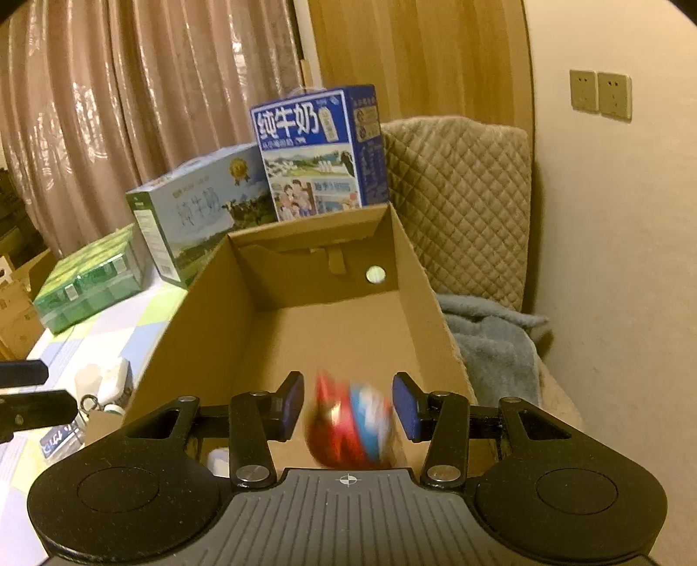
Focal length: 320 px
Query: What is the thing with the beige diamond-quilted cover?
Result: It looks like the back of a chair.
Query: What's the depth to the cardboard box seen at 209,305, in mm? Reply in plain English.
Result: The distance between the lens and the cardboard box seen at 209,305 is 324 mm.
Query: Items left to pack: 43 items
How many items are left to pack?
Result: There are 43 items left to pack.
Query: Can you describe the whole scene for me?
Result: A black gripper is held over an open cardboard box in a room, with a blurry colourful item between its fingers. Milk cartons and a green pack stand on a checked tablecloth to the left and behind the box. A quilted chair with a grey cloth is at the back, near a pale wall and pinkish-brown curtains.
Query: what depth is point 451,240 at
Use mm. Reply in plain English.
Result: Measured from the camera, point 451,240 is 693 mm away.
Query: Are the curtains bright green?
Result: No, they are a shiny pinkish-brown.
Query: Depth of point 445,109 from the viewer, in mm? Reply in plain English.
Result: The depth of point 445,109 is 593 mm.
